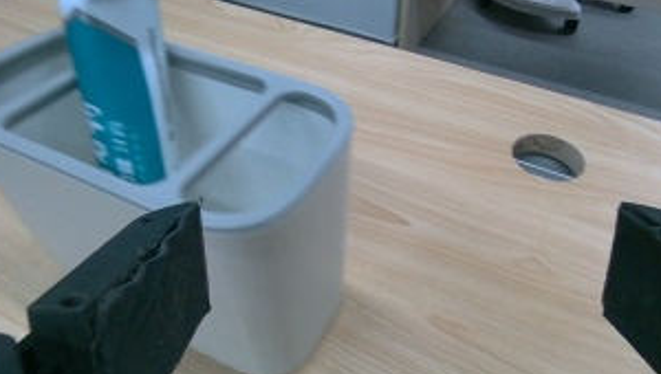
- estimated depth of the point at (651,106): 52.1in
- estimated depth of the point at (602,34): 64.4in
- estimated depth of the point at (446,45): 62.2in
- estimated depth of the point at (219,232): 5.4in
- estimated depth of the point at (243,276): 6.1in
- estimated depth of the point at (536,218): 11.1in
